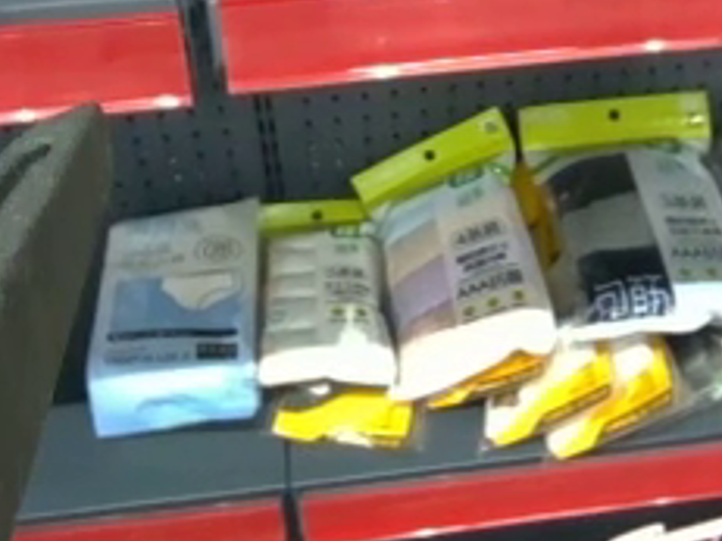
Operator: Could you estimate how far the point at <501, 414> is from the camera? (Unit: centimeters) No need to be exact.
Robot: around 74 centimetres
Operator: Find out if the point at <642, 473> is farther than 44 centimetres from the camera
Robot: yep
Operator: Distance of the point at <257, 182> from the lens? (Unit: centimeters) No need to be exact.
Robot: around 88 centimetres
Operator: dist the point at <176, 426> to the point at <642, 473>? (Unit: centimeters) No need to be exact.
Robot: around 34 centimetres
